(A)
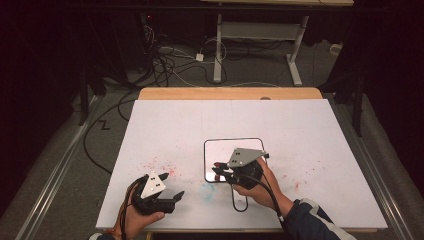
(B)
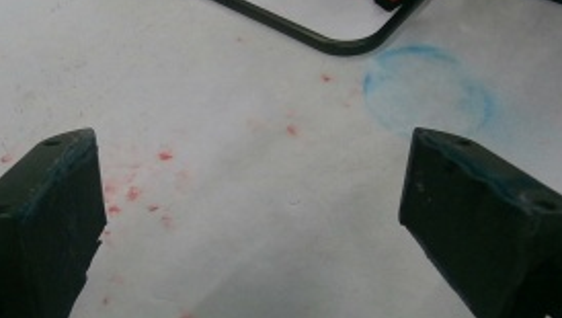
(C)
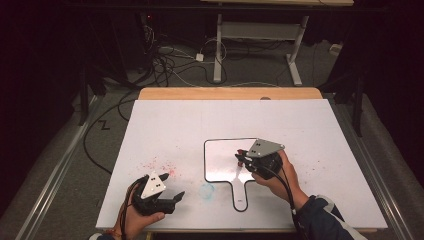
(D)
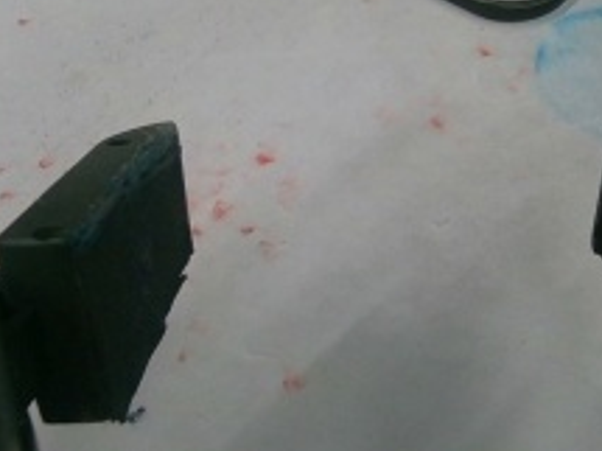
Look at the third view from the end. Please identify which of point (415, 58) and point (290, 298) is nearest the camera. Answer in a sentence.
I'd say point (290, 298).

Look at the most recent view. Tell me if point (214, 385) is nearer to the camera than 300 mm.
yep

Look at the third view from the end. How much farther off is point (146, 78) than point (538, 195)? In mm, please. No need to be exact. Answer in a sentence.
It's 95 mm farther away.

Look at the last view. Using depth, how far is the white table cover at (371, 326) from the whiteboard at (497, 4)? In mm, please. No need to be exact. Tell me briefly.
103 mm

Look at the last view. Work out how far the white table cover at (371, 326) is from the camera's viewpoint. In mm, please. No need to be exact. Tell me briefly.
Around 129 mm.

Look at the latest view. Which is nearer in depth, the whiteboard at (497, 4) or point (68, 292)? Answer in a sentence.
Point (68, 292) is in front.

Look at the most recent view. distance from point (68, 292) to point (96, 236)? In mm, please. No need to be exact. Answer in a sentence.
They're about 8 mm apart.

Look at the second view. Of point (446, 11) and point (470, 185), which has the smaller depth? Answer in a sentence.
Point (470, 185) is nearer.

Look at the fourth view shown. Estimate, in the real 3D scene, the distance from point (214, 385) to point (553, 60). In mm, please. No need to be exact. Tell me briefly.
120 mm or so.

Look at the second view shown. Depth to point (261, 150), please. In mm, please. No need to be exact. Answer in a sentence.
It's 154 mm away.

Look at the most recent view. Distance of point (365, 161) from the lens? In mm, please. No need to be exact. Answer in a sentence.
The depth is 151 mm.

